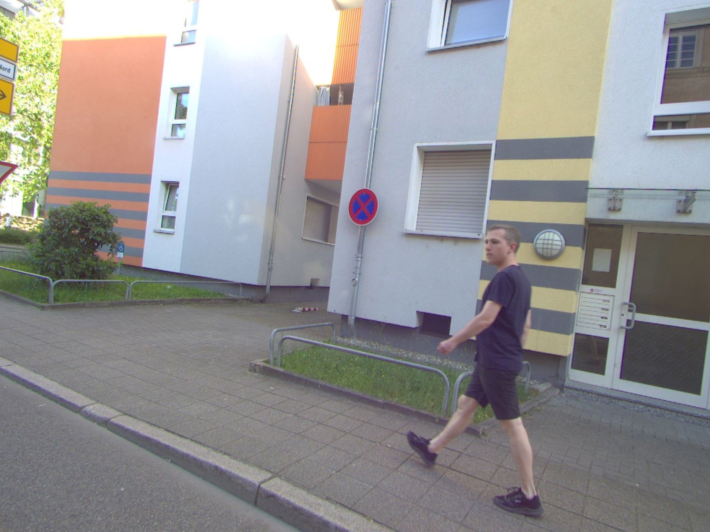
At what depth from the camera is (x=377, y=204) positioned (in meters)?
7.01

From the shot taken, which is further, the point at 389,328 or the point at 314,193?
the point at 314,193

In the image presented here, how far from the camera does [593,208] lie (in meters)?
5.62

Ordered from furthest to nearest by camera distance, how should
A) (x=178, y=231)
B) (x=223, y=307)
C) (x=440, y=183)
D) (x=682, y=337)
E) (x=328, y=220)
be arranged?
(x=328, y=220)
(x=178, y=231)
(x=223, y=307)
(x=440, y=183)
(x=682, y=337)

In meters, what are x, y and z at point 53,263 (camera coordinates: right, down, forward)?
(-6.33, -0.05, 9.39)

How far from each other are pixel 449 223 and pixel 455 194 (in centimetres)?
44

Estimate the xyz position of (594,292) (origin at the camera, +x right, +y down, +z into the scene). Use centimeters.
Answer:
(327, 35, 587)

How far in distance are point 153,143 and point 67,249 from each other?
18.5 feet

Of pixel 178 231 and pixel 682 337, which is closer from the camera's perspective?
pixel 682 337

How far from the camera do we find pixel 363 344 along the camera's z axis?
7.13 m

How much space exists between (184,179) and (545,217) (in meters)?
10.9

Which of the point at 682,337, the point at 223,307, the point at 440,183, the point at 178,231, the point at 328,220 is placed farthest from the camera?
the point at 328,220

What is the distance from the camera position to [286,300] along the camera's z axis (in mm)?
13492

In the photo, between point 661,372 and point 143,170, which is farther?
point 143,170

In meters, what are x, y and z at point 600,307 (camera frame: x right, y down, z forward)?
(3.32, 0.55, 5.82)

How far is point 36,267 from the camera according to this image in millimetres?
11173

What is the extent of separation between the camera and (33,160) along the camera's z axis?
3675 cm

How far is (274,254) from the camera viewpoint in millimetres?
12474

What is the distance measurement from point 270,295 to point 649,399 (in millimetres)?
9637

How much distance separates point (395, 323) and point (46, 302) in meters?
6.54

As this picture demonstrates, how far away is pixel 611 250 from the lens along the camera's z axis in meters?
5.83

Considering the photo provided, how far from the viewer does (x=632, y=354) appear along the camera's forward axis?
18.3ft

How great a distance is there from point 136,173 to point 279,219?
17.7 feet
